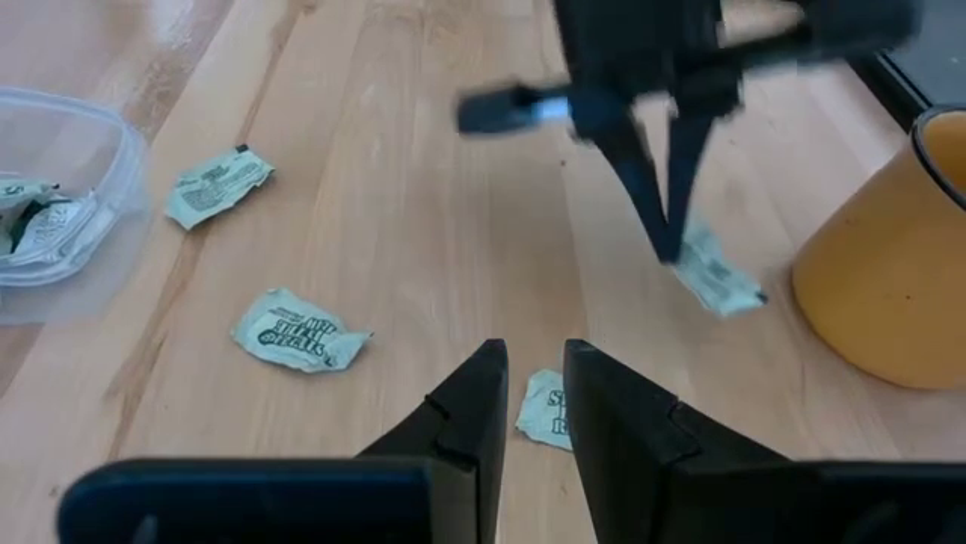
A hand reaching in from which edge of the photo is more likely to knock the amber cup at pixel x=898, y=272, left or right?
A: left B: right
B: right
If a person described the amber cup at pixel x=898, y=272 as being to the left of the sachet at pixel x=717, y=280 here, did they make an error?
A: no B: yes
B: yes
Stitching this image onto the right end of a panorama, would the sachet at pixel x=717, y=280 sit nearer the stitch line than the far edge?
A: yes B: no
B: no
